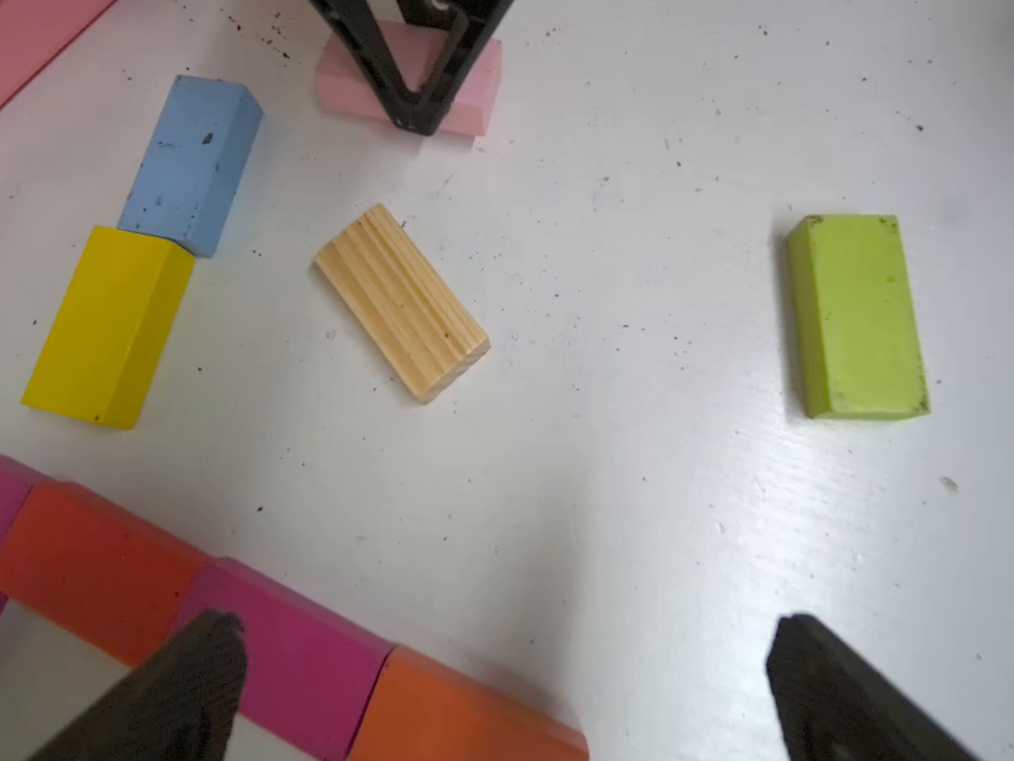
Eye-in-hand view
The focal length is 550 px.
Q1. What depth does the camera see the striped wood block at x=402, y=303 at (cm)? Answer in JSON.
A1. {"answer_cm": 17.5}

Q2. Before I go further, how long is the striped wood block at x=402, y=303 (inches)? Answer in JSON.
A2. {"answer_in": 2.4}

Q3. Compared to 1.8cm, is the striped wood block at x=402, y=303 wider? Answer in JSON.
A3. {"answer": true}

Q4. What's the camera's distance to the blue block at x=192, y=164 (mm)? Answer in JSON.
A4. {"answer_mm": 193}

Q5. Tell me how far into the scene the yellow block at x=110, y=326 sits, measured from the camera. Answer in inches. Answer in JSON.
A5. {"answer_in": 7.0}

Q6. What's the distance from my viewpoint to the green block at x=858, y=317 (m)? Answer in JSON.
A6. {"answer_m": 0.167}

